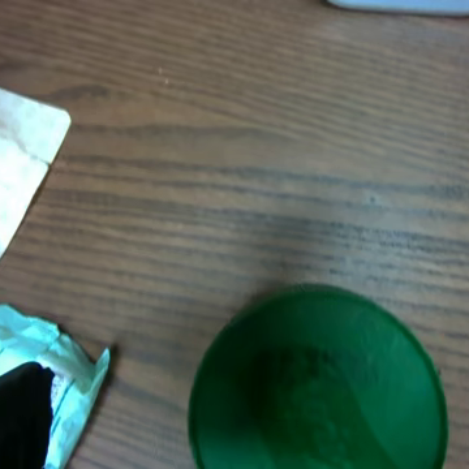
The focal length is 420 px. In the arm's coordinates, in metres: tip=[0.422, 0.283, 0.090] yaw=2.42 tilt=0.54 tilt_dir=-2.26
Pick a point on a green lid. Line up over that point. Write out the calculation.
Green lid: pixel (317, 395)
Going straight down, the gripper lands at: (274, 375)
Gap right in the picture ≈ 0.011 m
Gap up in the picture ≈ -0.005 m
Picture right, in the arm's axes = (cos(yaw), sin(yaw)) = (cos(2.42), sin(2.42)) = (-0.751, 0.661)
Picture up, in the arm's axes = (-sin(yaw), cos(yaw)) = (-0.661, -0.751)
Move = gap right × picture right + gap up × picture up = 0.011 × (-0.751, 0.661) + (-0.005) × (-0.661, -0.751) = (-0.005, 0.011) m
Goal = tip + move = (0.422, 0.283) + (-0.005, 0.011) = (0.417, 0.294) m
Length of the move = √((-0.005)² + 0.011²) = 0.012 m
Lined up already (within 0.02 m)? 0.012 < 0.02, so yes
